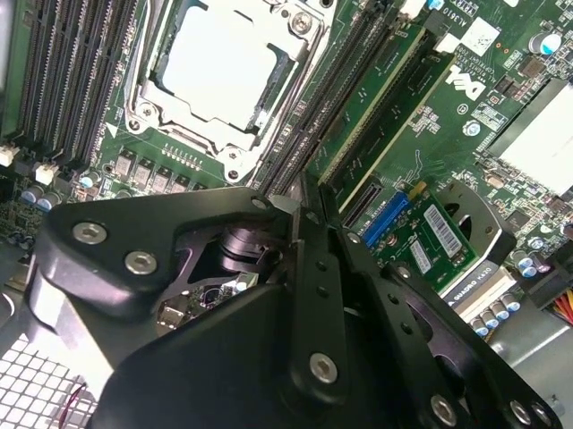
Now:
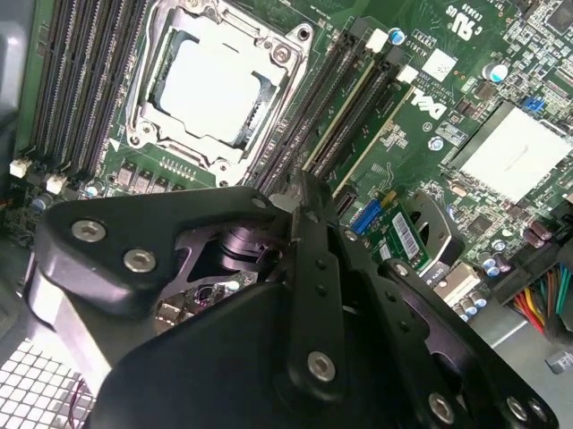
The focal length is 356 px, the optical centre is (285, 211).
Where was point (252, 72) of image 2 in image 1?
[267, 45]
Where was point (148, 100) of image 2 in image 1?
[149, 78]
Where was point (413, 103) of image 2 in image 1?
[447, 81]
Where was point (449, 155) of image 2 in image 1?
[486, 141]
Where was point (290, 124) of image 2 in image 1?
[308, 106]
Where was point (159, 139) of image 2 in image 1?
[162, 123]
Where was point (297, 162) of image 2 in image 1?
[316, 149]
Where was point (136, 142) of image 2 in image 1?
[136, 127]
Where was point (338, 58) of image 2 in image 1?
[366, 28]
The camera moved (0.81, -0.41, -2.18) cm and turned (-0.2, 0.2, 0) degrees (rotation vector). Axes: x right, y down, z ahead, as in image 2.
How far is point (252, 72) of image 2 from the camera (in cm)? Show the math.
In image 1: (267, 45)
Lens distortion: small
Corrected for the turn = (267, 45) rotated by (0.2, -0.2, 0) degrees = (266, 43)
Parallax in y = 43 - 72 = -29 px
Pixels from centre = 43 - 211 = -168 px
Depth = (focal length * move down - pixels from centre * move ahead) / parallax = (356 * (-0.41) - (-168) * (-2.18)) / (-29) = (-145.96 - 366.24) / (-29) = -512.2 / (-29) = 17.7 cm
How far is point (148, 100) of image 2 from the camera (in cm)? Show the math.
In image 1: (149, 78)
Lens distortion: small
Corrected for the turn = (149, 78) rotated by (0.2, -0.2, 0) degrees = (147, 76)
Parallax in y = 76 - 100 = -24 px
Pixels from centre = 76 - 211 = -135 px
Depth = (focal length * move down - pixels from centre * move ahead) / parallax = (356 * (-0.41) - (-135) * (-2.18)) / (-24) = (-145.96 - 294.3) / (-24) = -440.26 / (-24) = 18.3 cm
